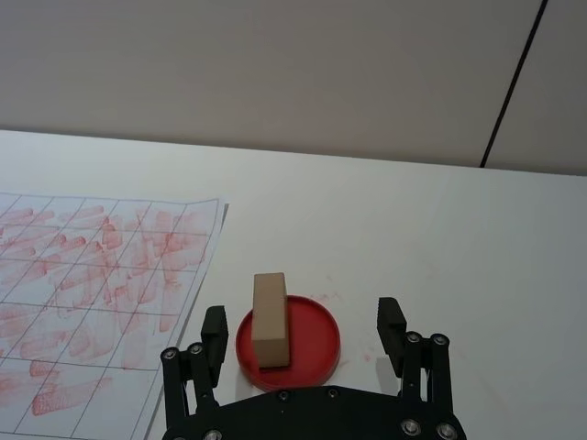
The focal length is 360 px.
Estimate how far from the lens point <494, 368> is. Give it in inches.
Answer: 9.1 inches
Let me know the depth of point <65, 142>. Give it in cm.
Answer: 36.7 centimeters
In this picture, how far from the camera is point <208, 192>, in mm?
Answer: 321 millimeters
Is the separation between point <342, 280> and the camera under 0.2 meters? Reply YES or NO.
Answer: NO
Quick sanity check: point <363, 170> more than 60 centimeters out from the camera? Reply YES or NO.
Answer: NO
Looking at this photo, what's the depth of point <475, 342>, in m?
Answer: 0.241 meters
